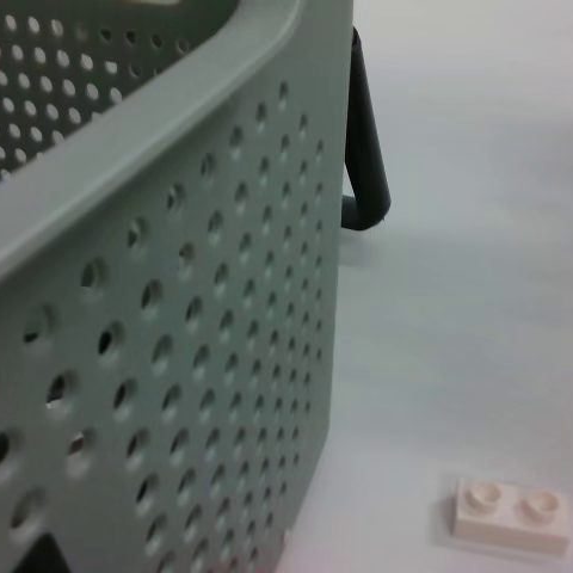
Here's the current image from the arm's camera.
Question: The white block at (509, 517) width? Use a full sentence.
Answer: The physical width of the white block at (509, 517) comes out to 1.8cm.

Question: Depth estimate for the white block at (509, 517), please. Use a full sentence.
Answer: The distance between the lens and the white block at (509, 517) is 21.1cm.

